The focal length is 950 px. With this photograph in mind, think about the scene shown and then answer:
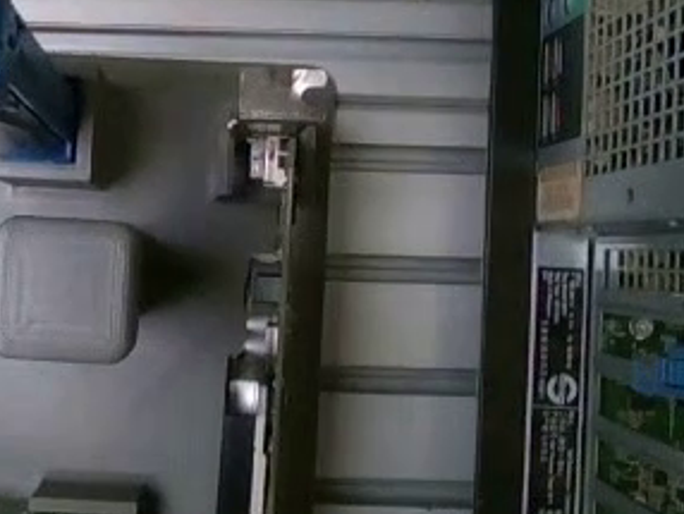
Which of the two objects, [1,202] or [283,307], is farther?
[1,202]

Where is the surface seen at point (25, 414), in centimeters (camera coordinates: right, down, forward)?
(-11.0, 5.5, 31.8)

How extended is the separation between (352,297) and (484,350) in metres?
0.049

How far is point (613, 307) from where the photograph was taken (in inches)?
12.54

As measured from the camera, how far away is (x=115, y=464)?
32.3 centimetres

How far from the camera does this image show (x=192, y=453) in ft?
1.075

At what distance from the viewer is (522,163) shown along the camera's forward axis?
32.9 centimetres

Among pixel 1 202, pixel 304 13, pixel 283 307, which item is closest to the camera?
pixel 283 307

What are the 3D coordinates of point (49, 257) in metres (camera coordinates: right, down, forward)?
(-0.059, 0.000, 0.183)

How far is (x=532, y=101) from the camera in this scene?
0.329 m

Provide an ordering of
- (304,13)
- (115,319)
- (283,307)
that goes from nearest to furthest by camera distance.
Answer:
(115,319) < (283,307) < (304,13)

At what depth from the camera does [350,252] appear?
34.2 centimetres

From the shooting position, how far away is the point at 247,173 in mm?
301

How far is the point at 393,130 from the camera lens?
1.128ft

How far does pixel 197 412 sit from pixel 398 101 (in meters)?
0.132

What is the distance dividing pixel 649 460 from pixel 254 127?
0.151 metres

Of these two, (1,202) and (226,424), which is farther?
(1,202)

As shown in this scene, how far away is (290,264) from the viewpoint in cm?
25.8

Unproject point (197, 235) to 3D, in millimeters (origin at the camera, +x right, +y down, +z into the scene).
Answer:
(-51, -8, 328)

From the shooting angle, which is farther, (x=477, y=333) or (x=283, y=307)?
(x=477, y=333)

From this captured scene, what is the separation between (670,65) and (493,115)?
0.095 metres

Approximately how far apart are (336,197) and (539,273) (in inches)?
2.91

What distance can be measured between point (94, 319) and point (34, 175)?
0.117 metres
